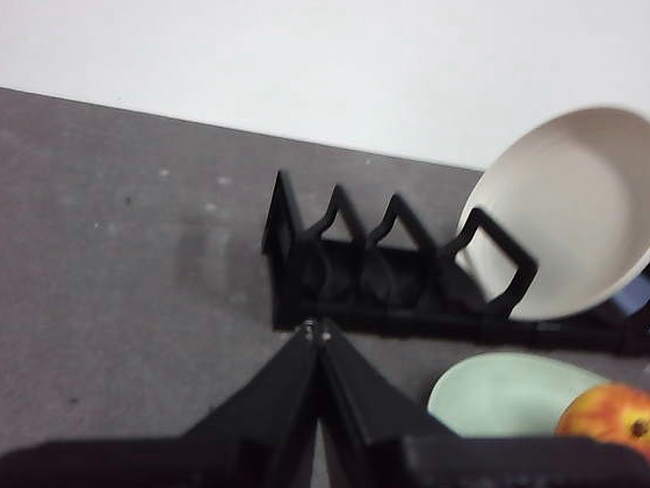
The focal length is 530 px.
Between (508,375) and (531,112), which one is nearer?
(508,375)

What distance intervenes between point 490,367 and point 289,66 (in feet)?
1.71

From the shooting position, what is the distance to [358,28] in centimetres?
72.7

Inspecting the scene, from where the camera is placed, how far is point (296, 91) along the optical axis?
75.5 cm

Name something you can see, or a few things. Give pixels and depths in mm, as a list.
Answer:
- plate [500, 397]: 363 mm

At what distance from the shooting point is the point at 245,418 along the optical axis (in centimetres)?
8.4

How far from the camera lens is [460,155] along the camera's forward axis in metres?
0.88

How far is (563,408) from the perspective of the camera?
1.211 ft

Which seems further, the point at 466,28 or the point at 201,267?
the point at 466,28

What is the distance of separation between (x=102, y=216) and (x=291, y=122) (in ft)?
1.26

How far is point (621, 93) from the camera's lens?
2.860ft

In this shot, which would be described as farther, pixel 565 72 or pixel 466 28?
pixel 565 72

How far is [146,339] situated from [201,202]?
0.701 feet

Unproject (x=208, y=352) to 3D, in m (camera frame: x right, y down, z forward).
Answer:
(-0.076, 0.071, 0.344)

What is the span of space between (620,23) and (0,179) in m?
0.86

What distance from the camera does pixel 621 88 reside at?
86.7cm

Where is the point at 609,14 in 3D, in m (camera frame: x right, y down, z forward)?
(0.427, -0.344, 0.791)

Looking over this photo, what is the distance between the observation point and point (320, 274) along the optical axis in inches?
16.48
